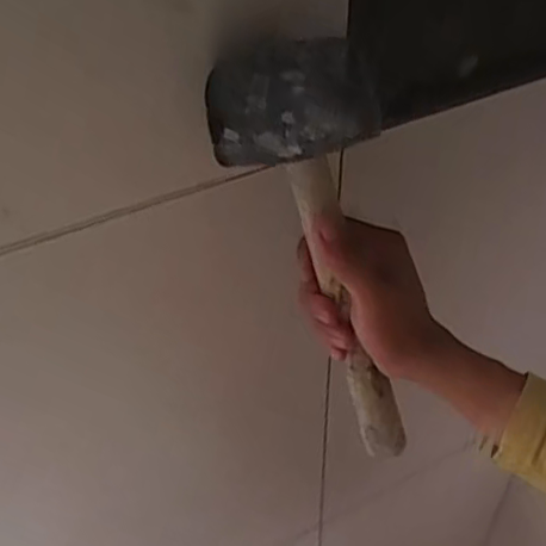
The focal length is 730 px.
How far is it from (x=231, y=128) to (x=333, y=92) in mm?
57

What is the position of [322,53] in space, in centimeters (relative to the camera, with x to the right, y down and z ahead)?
(2.7, -11.5, 39.4)

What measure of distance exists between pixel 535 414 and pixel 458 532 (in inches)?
45.34

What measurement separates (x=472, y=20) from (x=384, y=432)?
15.96 inches

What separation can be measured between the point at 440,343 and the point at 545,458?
0.322ft

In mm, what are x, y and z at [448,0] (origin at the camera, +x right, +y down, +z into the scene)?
(162, -248, 677)

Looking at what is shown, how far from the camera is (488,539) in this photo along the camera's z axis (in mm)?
1464

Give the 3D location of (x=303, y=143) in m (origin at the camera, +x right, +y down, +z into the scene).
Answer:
(0.017, -0.070, 0.404)

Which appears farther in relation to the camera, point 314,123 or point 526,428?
point 526,428

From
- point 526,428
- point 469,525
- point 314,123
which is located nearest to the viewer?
point 314,123

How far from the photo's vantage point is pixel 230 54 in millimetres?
408

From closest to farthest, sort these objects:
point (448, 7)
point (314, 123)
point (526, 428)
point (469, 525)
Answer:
point (314, 123)
point (526, 428)
point (448, 7)
point (469, 525)

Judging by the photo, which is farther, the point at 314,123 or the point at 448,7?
the point at 448,7

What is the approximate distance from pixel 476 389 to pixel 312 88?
0.729 feet

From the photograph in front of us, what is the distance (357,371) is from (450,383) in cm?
7.4

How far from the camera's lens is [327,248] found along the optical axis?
0.44 metres

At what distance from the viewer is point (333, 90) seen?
15.39 inches

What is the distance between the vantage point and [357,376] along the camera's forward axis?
0.52 meters

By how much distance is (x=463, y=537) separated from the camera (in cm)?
147.9

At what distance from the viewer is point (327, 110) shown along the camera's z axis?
0.39m

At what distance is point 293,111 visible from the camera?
0.39 m

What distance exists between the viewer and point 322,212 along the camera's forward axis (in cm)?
44.2
